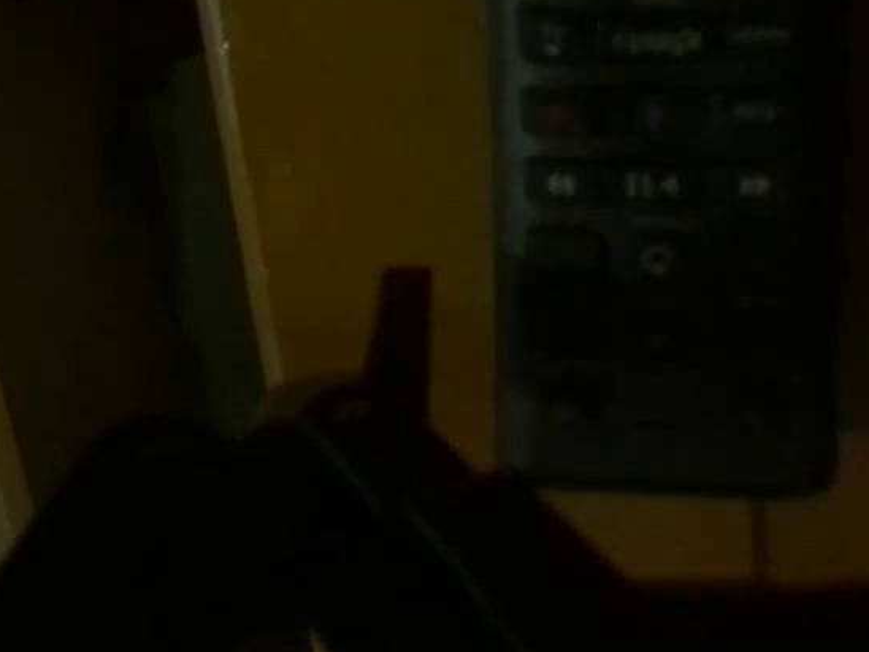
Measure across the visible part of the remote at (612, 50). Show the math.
Actual size ≈ 3.8 cm
Endpoints: (493, 53), (824, 47)
Size in the image = √((824 - 493)² + (53 - 47)²) = 331 px
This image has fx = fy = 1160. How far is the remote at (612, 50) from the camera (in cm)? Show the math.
Depth = focal length · actual size / size in the image = 1160 · 3.8 / 331 = 13.3 cm
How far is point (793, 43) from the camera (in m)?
0.13
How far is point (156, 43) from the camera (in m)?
0.45
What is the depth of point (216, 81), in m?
0.19
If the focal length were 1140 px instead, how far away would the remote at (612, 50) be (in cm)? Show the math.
Depth = focal length · actual size / size in the image = 1140 · 3.8 / 331 = 13.1 cm
